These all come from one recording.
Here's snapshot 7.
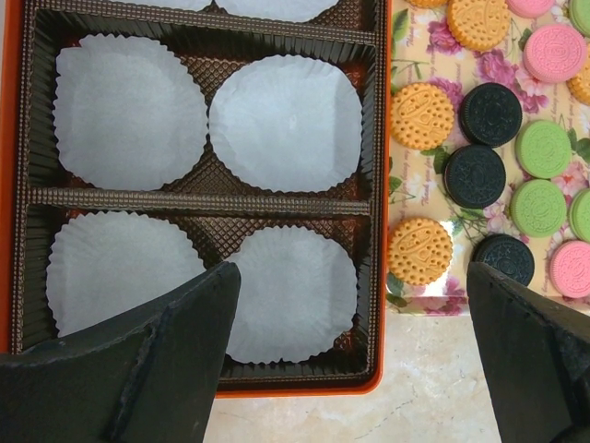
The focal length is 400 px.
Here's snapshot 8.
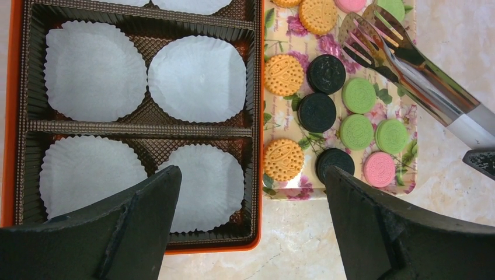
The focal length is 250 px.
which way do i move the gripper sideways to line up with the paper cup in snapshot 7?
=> Left
